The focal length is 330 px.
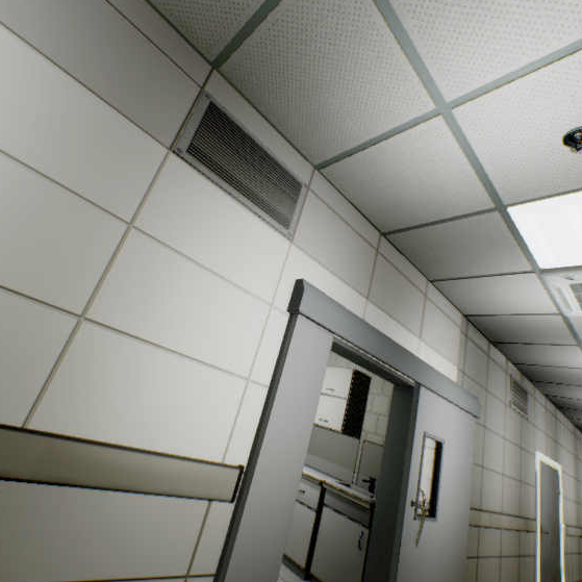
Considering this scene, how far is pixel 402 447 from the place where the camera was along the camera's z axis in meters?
3.24

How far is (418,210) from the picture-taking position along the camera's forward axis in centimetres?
277

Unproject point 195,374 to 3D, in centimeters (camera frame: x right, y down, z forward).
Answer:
(-53, 45, 182)

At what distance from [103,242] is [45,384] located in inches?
26.1

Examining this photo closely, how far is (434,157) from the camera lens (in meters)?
2.24

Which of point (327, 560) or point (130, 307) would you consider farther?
point (327, 560)

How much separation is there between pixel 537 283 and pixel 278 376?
2771 mm

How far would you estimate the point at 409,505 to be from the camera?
3053 millimetres

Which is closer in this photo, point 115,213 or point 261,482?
point 115,213

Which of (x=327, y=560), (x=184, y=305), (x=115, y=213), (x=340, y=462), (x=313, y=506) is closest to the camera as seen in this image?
(x=115, y=213)

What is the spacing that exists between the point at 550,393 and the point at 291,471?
666cm

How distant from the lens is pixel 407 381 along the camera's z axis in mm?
3296

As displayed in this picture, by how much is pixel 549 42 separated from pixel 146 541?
9.68ft

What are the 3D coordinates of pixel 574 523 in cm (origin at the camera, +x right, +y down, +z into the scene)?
(613, 502, 770)

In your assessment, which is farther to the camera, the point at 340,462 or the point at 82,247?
the point at 340,462

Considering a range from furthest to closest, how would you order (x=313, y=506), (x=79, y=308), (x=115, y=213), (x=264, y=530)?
1. (x=313, y=506)
2. (x=264, y=530)
3. (x=115, y=213)
4. (x=79, y=308)

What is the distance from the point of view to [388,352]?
2.93m

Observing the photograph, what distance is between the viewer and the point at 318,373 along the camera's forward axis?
2372 millimetres

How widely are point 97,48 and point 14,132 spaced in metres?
0.63

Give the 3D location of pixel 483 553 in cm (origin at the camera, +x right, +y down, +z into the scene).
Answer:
(232, 317, 427)

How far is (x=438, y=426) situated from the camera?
3553mm

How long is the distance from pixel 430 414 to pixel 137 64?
3733 mm

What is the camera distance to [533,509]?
19.0ft
